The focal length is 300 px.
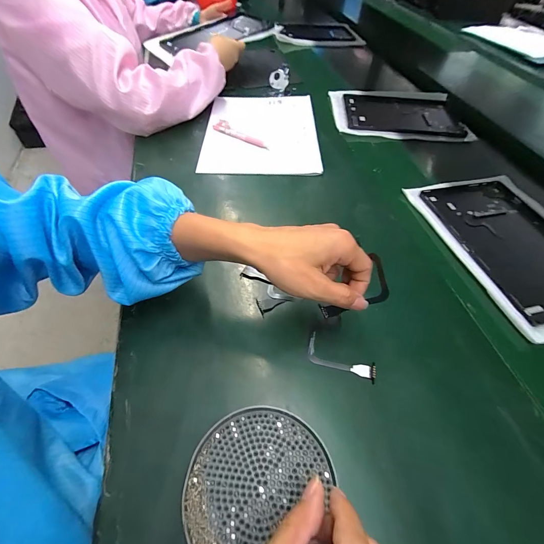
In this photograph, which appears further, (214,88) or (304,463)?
(214,88)

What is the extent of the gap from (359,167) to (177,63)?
40.5 cm

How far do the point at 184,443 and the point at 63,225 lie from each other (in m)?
0.207

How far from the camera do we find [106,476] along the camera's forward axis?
0.777 ft

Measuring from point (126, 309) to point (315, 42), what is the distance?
1119mm

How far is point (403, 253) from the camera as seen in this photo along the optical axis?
0.391m

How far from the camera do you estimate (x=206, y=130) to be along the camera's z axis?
594 millimetres

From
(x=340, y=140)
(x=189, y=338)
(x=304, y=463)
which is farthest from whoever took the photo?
(x=340, y=140)

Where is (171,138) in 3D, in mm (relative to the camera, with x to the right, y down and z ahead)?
(-202, -270, 594)

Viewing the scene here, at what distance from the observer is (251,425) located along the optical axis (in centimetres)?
25.7

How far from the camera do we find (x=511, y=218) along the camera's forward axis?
0.467 meters

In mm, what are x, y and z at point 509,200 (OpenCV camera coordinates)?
(389, -118, 490)

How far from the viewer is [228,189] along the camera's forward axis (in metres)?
0.500

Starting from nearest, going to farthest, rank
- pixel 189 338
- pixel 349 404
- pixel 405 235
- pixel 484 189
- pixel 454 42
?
pixel 349 404
pixel 189 338
pixel 405 235
pixel 484 189
pixel 454 42

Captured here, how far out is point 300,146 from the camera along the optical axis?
565 mm

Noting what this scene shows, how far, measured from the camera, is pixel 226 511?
0.221m

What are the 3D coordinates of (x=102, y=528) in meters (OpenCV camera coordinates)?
(-0.123, 0.187, 0.217)

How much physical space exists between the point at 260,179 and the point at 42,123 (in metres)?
0.597

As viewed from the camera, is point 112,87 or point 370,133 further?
point 370,133

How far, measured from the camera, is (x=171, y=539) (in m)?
0.219

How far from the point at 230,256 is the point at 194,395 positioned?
0.133m

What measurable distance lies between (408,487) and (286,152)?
53.5cm

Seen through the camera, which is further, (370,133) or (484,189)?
(370,133)
